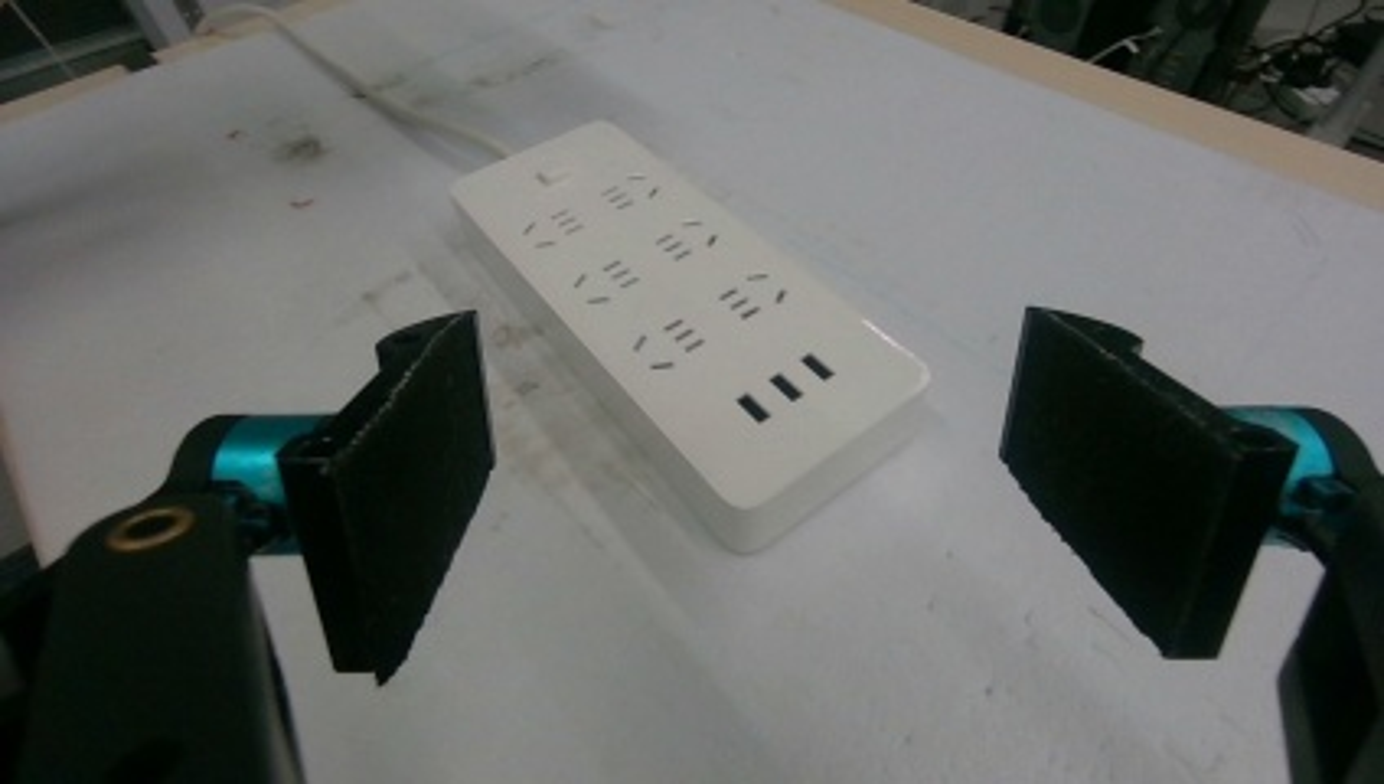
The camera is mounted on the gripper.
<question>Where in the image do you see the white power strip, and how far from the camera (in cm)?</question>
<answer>(x=687, y=311), 26 centimetres</answer>
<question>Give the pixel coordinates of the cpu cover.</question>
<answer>I can't see the cpu cover here.</answer>
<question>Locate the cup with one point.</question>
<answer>I can't find the cup in this picture.</answer>
